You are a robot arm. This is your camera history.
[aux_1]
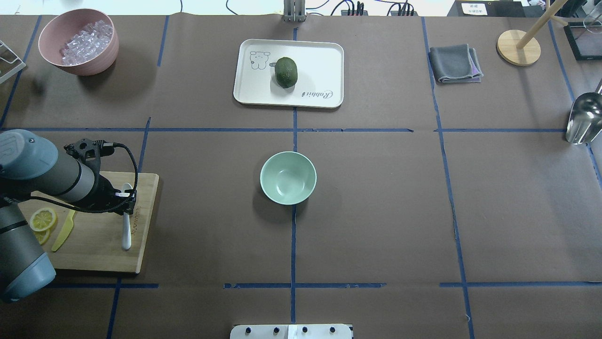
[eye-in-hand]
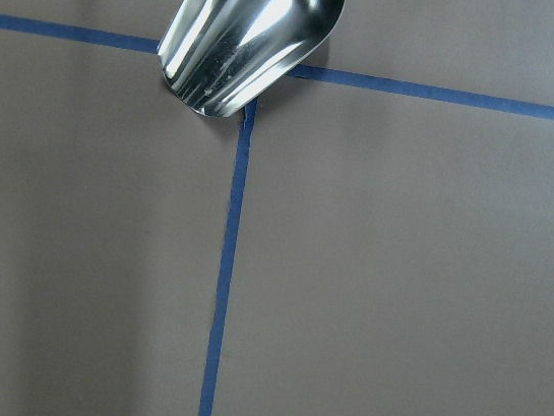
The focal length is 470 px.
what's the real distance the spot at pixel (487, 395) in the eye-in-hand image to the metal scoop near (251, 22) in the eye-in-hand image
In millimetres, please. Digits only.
349
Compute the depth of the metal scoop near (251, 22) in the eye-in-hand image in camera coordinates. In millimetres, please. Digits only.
330
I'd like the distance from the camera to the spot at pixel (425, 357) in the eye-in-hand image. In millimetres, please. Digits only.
387
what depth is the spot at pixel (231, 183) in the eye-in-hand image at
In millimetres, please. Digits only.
359
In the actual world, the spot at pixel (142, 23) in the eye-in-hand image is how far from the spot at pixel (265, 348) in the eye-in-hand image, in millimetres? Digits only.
264
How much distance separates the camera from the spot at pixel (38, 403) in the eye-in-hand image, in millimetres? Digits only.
355
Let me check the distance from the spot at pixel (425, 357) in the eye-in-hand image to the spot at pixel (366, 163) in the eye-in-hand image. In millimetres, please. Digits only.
164
